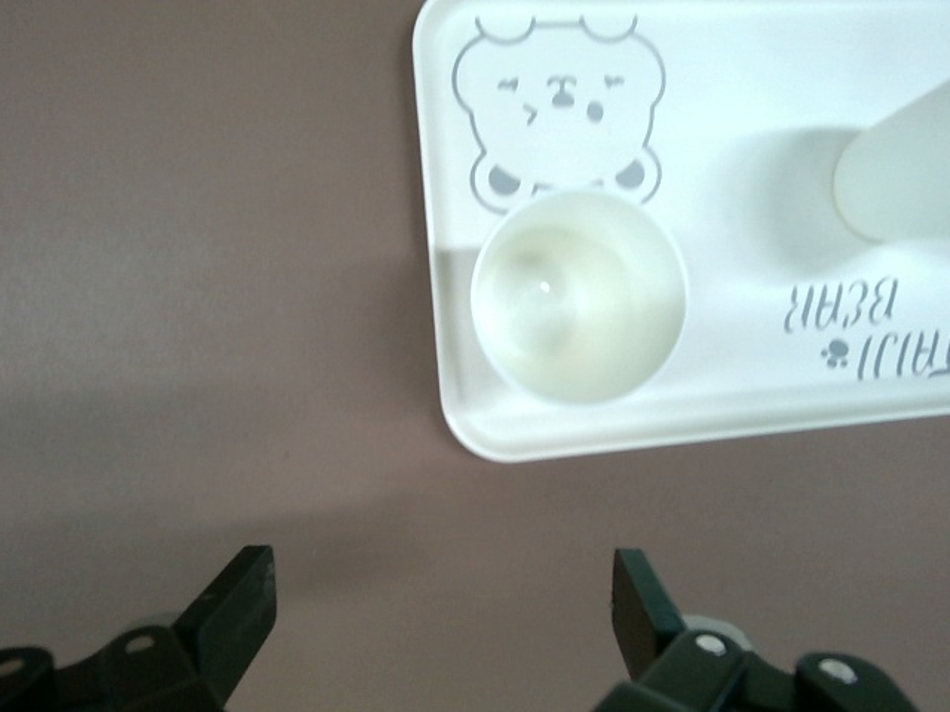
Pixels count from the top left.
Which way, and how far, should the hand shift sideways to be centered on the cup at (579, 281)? right 59 mm
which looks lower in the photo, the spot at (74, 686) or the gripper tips the spot at (74, 686)
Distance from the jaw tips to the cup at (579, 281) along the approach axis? 126 mm
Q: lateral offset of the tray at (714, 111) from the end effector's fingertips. right 128 mm
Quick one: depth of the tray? 285 mm
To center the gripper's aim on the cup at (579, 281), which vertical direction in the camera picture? up
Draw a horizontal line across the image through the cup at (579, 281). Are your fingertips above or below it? below
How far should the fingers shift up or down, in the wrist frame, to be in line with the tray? up 176 mm
